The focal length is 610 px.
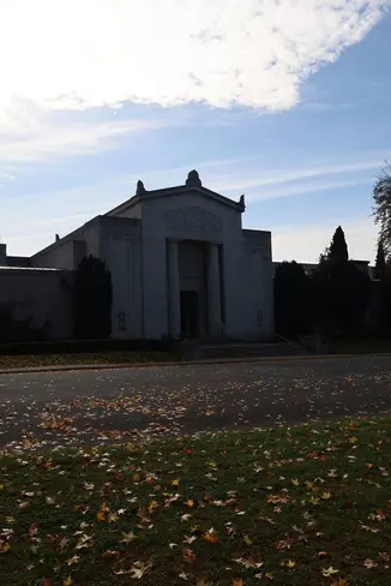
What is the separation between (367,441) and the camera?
8.11 metres

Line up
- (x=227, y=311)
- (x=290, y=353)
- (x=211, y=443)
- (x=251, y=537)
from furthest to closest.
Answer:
1. (x=227, y=311)
2. (x=290, y=353)
3. (x=211, y=443)
4. (x=251, y=537)

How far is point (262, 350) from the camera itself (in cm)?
3775

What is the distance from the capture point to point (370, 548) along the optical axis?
14.6 ft

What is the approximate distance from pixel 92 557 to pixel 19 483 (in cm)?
221

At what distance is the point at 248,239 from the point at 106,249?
11864 millimetres

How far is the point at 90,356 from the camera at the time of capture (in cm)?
3109

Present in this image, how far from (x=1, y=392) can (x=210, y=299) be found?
29850 millimetres

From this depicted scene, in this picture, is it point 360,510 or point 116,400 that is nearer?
point 360,510

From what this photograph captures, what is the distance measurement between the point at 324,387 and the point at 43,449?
9693mm

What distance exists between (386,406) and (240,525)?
28.7ft

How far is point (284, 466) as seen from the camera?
6.79 meters

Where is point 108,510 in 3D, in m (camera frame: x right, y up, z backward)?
(-0.76, -1.92, -5.42)

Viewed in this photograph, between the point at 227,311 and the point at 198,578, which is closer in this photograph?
the point at 198,578

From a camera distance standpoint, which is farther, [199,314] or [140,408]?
[199,314]

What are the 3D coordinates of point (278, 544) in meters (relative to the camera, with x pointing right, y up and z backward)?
(0.62, -1.86, -4.53)

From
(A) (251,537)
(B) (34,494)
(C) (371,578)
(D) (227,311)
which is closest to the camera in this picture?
(C) (371,578)

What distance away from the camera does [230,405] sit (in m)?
13.2

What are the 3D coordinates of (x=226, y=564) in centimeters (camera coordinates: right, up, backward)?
(21, -188, -426)

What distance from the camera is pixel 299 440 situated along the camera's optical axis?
332 inches

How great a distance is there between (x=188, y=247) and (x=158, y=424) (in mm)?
35422

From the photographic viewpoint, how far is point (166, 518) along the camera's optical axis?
5.23 metres

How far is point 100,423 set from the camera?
11.1 metres
